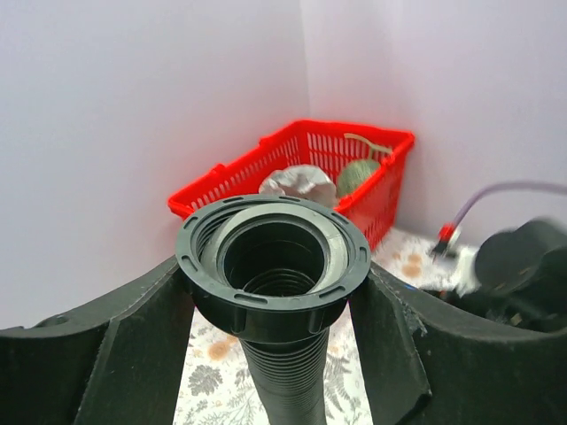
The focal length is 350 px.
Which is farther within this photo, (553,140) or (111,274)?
(111,274)

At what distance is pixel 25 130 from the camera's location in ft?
1.685

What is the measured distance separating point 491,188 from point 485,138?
0.104 meters

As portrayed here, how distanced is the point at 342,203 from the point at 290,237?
42.9cm

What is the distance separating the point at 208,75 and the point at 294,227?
63.7 centimetres

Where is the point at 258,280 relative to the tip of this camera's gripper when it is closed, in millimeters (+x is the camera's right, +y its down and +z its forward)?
(-7, 10, 2)

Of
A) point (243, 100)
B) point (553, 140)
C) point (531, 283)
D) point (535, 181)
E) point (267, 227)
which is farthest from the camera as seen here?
point (243, 100)

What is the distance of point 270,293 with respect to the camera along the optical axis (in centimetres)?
15.6

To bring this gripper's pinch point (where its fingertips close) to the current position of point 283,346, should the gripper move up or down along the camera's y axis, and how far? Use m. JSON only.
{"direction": "down", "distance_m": 0.029}

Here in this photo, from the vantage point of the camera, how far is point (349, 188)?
29.32 inches

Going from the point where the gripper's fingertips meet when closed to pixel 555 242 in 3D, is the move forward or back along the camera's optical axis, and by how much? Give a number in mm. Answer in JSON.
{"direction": "forward", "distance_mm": 96}

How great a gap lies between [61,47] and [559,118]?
78.7 cm

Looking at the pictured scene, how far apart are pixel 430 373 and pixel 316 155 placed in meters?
0.878

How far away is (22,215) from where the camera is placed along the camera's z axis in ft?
1.784

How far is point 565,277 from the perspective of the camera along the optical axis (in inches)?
9.65

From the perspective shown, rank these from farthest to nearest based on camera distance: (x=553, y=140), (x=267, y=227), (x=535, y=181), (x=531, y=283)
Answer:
(x=535, y=181)
(x=553, y=140)
(x=531, y=283)
(x=267, y=227)

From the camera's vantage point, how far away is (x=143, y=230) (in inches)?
27.57

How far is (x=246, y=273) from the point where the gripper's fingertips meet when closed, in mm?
13

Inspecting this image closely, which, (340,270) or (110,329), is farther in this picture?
(340,270)

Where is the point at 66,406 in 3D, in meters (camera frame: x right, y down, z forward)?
(-0.037, 0.034, 0.061)

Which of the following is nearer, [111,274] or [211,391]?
[211,391]

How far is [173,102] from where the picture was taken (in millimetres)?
661

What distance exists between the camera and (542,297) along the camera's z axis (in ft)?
0.831

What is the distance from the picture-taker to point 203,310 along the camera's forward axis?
0.109 metres

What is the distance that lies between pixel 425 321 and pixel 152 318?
2.72 inches

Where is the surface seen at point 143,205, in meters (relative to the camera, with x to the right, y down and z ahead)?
(-0.263, -0.019, 0.683)

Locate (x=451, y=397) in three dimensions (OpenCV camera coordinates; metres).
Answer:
(0.032, 0.033, 0.063)
